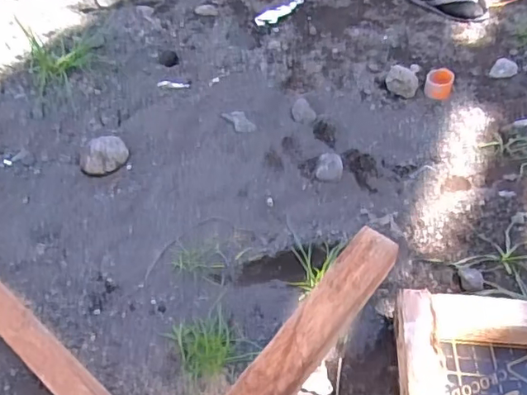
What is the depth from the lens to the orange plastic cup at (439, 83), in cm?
129.8
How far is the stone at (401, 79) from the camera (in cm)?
131.2
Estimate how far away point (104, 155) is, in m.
1.050
